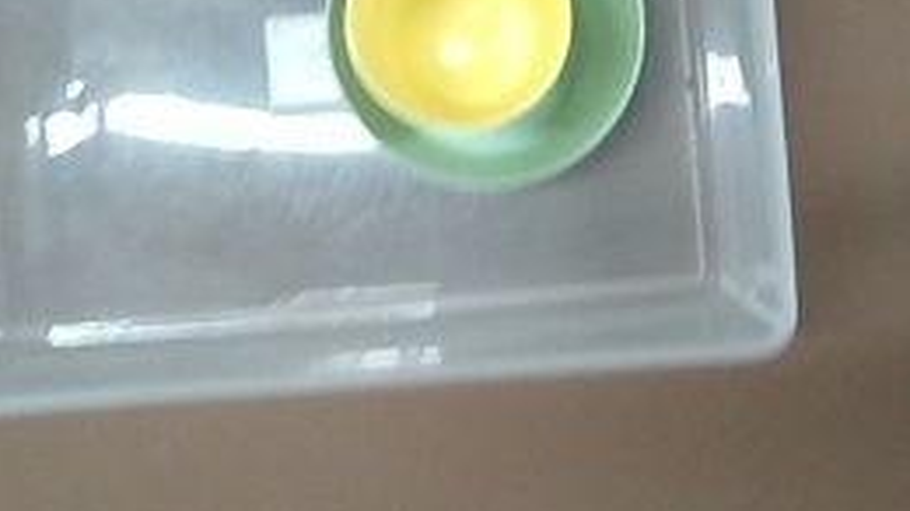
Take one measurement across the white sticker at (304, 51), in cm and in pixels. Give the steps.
Actual size ≈ 3.7 cm
Edge pixels: (304, 15), (304, 106)
Size in the image = 106 - 15 = 91 px
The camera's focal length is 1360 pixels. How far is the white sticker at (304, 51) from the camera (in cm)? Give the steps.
Depth = focal length × actual size / size in the image = 1360 × 3.7 / 91 = 55.3 cm
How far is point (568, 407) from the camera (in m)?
0.552
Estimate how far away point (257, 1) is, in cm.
55.5
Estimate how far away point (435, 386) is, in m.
0.553
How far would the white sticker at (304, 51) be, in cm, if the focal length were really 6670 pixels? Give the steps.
Depth = focal length × actual size / size in the image = 6670 × 3.7 / 91 = 271.2 cm
